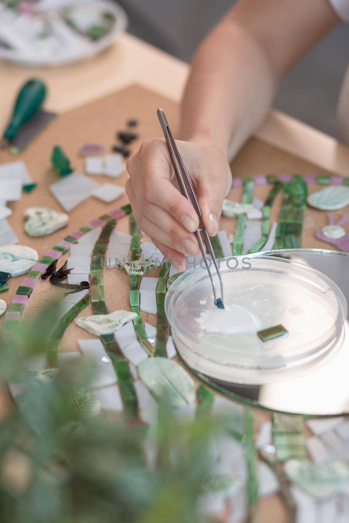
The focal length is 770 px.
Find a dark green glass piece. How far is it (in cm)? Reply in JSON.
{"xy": [61, 161], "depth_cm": 60.5}
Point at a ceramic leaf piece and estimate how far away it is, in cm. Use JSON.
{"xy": [105, 322], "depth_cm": 46.0}
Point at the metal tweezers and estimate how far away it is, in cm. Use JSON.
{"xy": [192, 200], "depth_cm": 47.5}
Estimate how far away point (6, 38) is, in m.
0.790
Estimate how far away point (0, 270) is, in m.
0.510
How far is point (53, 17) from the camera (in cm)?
82.8
